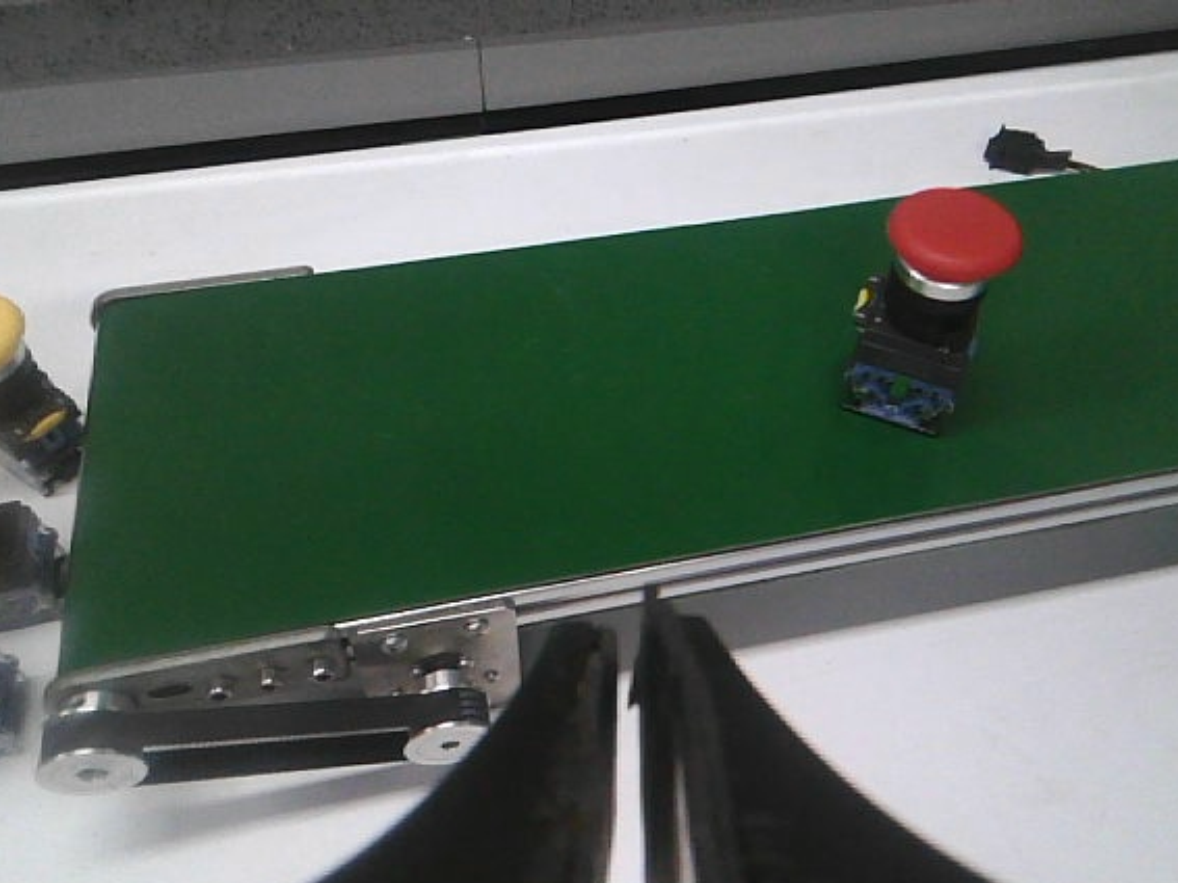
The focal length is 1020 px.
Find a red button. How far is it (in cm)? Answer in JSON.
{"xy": [958, 237], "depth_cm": 29.9}
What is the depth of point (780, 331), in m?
0.375
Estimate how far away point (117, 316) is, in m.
0.371
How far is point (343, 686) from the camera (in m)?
0.312
